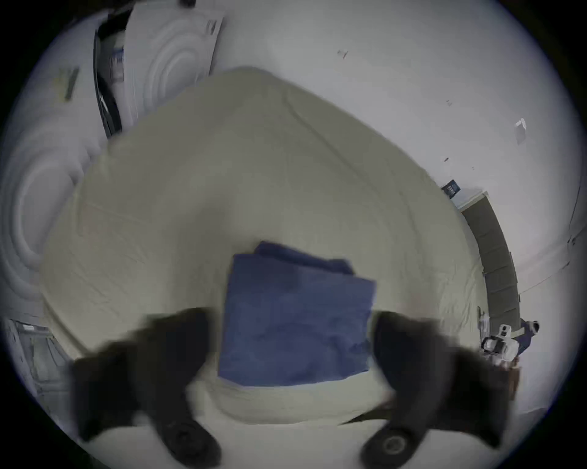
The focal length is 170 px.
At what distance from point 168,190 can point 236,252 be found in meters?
0.151

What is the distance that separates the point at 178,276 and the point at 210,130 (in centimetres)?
29.6

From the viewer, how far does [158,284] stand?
0.558ft

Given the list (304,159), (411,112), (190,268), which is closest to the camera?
(190,268)

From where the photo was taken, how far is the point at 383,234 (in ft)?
1.207

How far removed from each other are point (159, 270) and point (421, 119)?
126.9cm

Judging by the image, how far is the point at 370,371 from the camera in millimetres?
221

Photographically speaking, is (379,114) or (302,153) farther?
(379,114)

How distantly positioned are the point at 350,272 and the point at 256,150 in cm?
29.4

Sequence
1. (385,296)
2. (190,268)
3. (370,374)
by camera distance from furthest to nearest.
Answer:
(385,296) → (370,374) → (190,268)

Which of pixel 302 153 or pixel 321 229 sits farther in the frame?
pixel 302 153

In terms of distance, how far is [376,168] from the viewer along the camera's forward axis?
504 millimetres

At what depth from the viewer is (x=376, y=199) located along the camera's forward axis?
41.4 centimetres

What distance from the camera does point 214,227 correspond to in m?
0.229

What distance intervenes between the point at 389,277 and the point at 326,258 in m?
0.162

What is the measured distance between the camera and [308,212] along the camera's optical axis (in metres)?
0.304

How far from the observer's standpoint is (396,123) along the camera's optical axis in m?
0.756

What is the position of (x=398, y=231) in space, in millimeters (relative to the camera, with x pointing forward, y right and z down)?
(402, 273, -11)

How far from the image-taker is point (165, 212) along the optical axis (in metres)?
0.206

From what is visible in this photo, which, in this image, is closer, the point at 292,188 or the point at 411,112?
the point at 292,188

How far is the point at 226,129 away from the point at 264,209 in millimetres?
218

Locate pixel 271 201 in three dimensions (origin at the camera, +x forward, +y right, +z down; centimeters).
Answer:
(28.4, -3.8, -5.7)

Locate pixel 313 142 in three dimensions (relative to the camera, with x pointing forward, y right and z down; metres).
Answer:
(0.408, 0.051, -0.242)
